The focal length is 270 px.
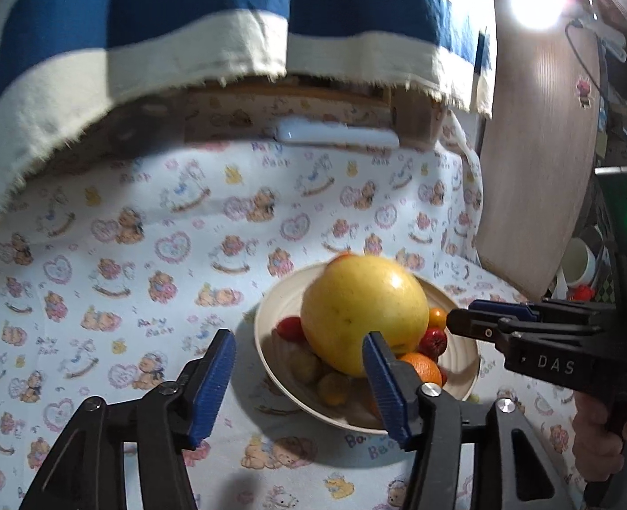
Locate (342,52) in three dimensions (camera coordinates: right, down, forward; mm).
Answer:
(35, -218, 235)

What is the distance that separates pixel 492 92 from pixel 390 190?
0.657ft

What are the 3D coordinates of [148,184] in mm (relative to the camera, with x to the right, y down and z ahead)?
(-141, -62, 198)

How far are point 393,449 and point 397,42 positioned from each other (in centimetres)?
33.4

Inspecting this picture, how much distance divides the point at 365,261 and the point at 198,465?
173 millimetres

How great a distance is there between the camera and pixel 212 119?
29.3 centimetres

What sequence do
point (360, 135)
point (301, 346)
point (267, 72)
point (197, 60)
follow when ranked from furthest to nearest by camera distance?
point (360, 135)
point (301, 346)
point (267, 72)
point (197, 60)

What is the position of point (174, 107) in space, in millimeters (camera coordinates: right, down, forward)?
(-126, -138, 202)

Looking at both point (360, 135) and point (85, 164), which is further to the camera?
point (360, 135)

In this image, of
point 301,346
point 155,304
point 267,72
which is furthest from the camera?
point 155,304

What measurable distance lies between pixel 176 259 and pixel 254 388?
0.15m

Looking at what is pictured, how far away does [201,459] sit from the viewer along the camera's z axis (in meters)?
0.13

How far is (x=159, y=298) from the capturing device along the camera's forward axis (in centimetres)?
24.3

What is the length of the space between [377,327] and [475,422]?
91 millimetres

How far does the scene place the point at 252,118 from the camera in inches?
12.36

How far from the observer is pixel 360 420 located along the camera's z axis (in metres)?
0.16

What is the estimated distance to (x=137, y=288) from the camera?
23.3 cm

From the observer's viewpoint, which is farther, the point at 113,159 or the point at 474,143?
the point at 474,143

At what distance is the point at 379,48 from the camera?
0.654 feet

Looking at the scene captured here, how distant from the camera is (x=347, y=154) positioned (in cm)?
28.1

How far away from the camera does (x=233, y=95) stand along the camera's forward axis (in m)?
0.31

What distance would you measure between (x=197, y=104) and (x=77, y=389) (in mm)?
341

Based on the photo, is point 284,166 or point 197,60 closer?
point 197,60
